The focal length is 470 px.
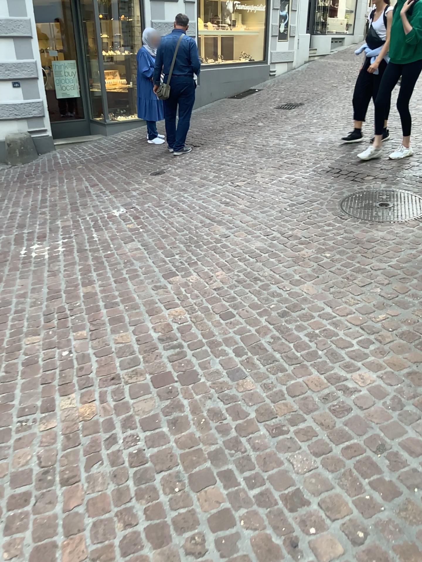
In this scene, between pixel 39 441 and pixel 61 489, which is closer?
pixel 61 489

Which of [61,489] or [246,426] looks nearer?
[61,489]

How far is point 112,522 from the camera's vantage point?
1608mm

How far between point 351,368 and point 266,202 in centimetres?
245

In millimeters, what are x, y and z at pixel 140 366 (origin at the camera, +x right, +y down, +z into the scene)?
(-350, 463, 2375)

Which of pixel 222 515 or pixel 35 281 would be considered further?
pixel 35 281

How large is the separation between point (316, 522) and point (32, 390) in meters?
1.44

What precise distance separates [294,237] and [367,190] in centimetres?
119

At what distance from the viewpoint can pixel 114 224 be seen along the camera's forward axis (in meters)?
4.31

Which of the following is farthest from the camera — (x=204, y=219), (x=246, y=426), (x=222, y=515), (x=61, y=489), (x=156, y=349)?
(x=204, y=219)

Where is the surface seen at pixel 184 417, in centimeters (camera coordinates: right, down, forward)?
(-11, 62, 204)

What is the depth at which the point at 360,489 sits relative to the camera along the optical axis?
1.65 m

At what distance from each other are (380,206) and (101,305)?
251cm

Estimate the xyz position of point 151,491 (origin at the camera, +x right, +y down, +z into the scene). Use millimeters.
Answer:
(-211, 786, 1707)

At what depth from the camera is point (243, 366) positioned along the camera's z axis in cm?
231

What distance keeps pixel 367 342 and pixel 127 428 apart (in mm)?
1251

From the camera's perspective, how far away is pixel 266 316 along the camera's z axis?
269cm

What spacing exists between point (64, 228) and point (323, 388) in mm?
3075

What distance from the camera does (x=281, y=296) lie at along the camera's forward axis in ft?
9.43

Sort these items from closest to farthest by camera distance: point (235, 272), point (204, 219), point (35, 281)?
1. point (235, 272)
2. point (35, 281)
3. point (204, 219)

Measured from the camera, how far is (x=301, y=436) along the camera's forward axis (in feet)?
6.19

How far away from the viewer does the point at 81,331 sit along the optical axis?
272 centimetres

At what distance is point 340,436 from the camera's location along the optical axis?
187 centimetres
